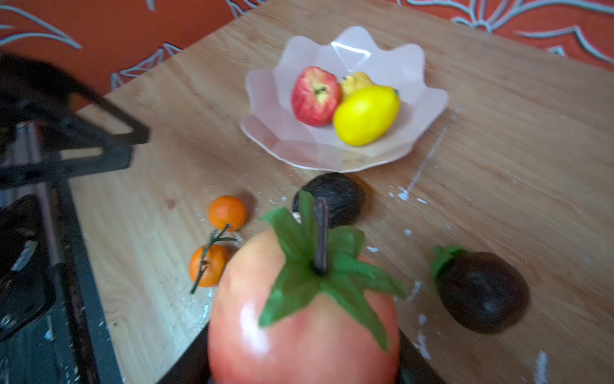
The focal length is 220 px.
**Question:** which one closer to camera, the pale pink fruit bowl or the yellow lemon at 365,115?
**Answer:** yellow lemon

**Question:** Looking at this photo, is the dark round fruit at 333,187 or the red apple at 316,92 farther from where the picture was taken?
**Answer:** red apple

